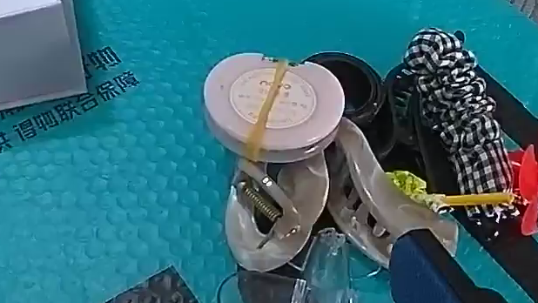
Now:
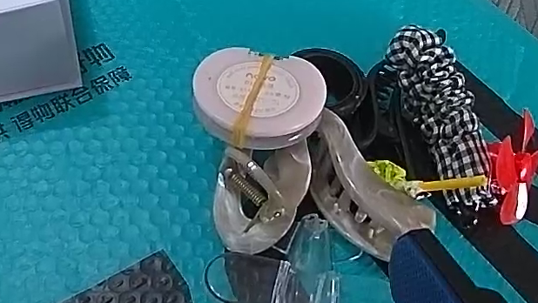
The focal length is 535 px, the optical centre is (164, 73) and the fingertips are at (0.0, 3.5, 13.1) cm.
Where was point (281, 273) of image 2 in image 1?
[297, 292]
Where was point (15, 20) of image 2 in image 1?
[17, 24]
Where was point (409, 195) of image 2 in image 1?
[431, 209]
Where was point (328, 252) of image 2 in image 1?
[345, 268]
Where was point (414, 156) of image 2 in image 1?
[434, 166]
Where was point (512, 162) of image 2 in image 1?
[534, 171]
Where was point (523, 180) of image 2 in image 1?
out of view
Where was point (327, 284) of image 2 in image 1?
[344, 302]
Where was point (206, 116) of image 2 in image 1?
[218, 126]
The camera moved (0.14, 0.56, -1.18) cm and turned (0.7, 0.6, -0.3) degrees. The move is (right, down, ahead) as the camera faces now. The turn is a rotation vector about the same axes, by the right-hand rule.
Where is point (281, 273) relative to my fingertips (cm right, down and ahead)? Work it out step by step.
In image 1: (297, 292)
Lens distortion: too large to triangulate
Depth ≈ 18.9 cm
Right of the camera ≈ 4.4 cm
Down from the camera ≈ 7.5 cm
Offset = (right, down, depth) − fingertips = (4.4, 7.5, 18.9) − (0.0, 3.5, 13.1) = (4.4, 4.0, 5.8) cm
Between the fingers? no
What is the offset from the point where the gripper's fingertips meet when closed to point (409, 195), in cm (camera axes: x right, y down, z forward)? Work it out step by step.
In image 1: (431, 209)
Lens distortion: too large to triangulate
Depth ≈ 18.8 cm
Right of the camera ≈ 9.5 cm
Down from the camera ≈ 4.7 cm
Offset = (right, down, depth) − fingertips = (9.5, 4.7, 18.8) − (0.0, 3.5, 13.1) = (9.5, 1.2, 5.7) cm
Between the fingers? no
